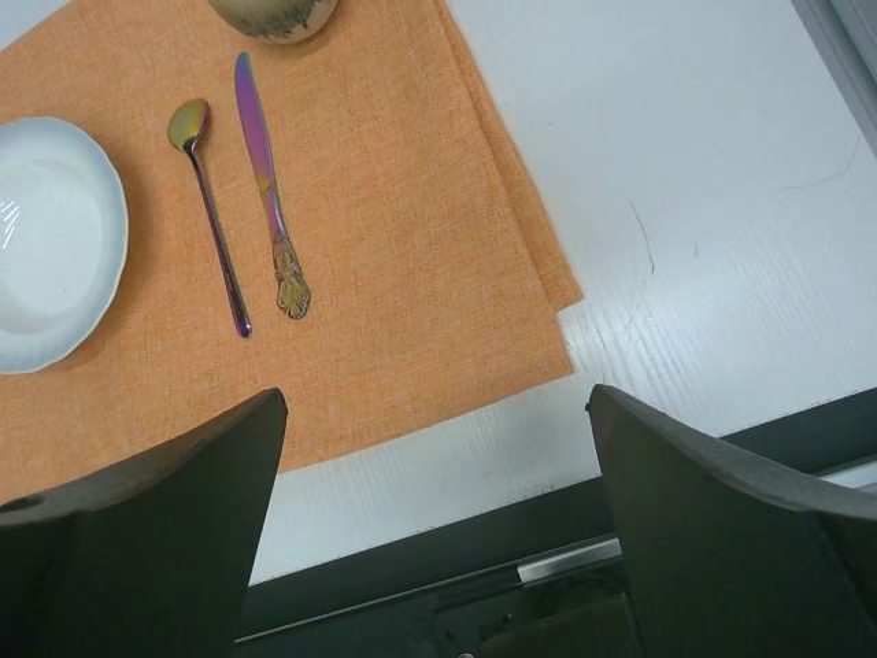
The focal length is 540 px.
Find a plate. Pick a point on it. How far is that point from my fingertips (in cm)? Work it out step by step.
Where the fingertips would meet: pixel (435, 399), depth: about 14.9 cm
Plate: pixel (62, 195), depth: about 44.6 cm
Forward = object depth - fingertip depth = 44.6 - 14.9 = 29.7 cm
Right of the fingertips: about -31.7 cm
Down from the fingertips: about -13.6 cm
Straight-line distance = sqrt(forward^2 + right^2 + down^2) = sqrt(29.7^2 + (-31.7)^2 + (-13.6)^2) = 45.5 cm
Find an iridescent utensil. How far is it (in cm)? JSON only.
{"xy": [293, 294], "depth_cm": 39.1}
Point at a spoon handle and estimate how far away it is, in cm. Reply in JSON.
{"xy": [241, 321], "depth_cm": 40.3}
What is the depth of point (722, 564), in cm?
8.1
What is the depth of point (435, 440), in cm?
36.0
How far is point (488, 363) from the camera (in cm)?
34.7
